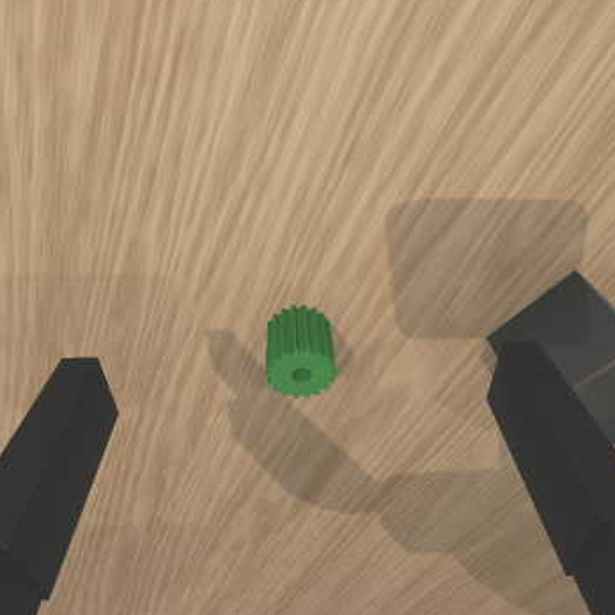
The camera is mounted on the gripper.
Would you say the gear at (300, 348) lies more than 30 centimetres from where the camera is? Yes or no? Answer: no
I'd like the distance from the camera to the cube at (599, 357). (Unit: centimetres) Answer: about 13.7 centimetres
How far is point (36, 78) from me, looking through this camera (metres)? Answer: about 0.114 metres
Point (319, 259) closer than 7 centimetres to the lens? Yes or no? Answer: no
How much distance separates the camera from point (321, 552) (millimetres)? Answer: about 276 millimetres
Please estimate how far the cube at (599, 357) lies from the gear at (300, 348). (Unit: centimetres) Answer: about 8.9 centimetres
